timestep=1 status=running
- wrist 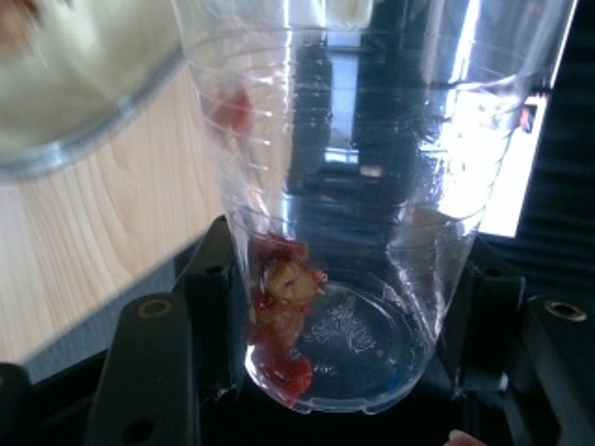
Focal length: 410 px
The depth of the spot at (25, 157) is 8.8 centimetres.
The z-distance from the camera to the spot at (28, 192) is 22.4 centimetres.
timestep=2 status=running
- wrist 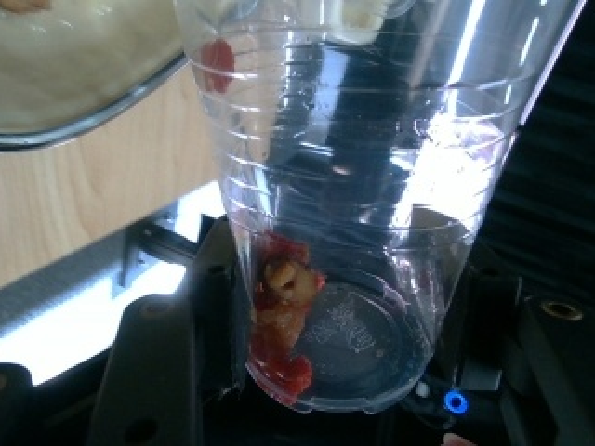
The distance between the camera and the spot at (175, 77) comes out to 33.5 centimetres.
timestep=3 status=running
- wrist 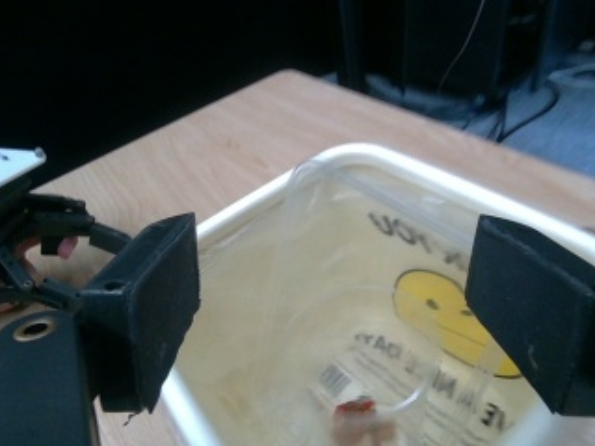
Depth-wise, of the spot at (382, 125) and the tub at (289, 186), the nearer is the tub at (289, 186).
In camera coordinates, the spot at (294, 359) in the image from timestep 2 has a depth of 8.1 centimetres.
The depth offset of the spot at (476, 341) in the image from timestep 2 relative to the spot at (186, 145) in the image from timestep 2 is -31.3 centimetres.
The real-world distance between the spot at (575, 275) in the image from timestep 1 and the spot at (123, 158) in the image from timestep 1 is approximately 238.7 centimetres.
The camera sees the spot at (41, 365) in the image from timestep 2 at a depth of 117.5 centimetres.
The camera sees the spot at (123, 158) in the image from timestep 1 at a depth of 28.8 centimetres.
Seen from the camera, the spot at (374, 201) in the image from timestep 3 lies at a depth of 23.8 centimetres.
